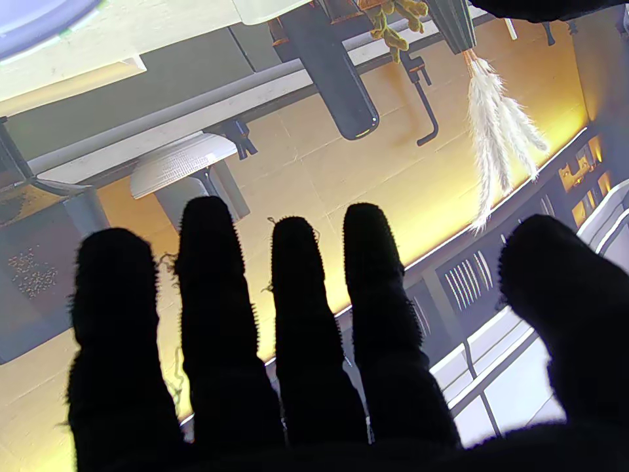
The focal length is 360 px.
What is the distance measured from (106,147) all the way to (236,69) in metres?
0.21

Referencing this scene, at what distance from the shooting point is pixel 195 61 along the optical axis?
0.50 metres

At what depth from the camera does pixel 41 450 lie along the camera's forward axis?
17.33 inches

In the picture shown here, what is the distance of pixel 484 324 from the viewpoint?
0.73 metres

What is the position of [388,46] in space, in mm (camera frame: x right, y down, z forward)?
(133, -338, 633)

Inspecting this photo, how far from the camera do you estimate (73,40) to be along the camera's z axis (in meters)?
0.35

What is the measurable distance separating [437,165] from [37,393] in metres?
0.69

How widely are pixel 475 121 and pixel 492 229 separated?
0.724ft

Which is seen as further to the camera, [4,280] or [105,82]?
[105,82]

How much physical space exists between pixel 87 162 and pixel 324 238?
339mm

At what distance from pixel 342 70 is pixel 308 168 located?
0.592ft

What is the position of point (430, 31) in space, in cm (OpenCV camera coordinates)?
(22.1, -39.0, 67.7)

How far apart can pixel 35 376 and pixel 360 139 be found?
55.5 centimetres

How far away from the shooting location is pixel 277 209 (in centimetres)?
54.3

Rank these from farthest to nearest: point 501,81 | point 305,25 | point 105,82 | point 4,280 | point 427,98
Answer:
point 501,81 > point 427,98 > point 305,25 > point 105,82 > point 4,280

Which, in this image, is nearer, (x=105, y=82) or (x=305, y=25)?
(x=105, y=82)

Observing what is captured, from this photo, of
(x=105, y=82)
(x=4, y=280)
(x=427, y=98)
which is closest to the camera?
(x=4, y=280)

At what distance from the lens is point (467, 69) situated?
71.4cm

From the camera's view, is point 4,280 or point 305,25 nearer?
point 4,280

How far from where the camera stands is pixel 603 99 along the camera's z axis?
93.5 centimetres

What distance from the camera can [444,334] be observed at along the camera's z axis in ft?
2.26

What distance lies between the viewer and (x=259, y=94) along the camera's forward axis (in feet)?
1.75

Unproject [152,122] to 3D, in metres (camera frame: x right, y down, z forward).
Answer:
(-0.213, -0.150, 0.475)
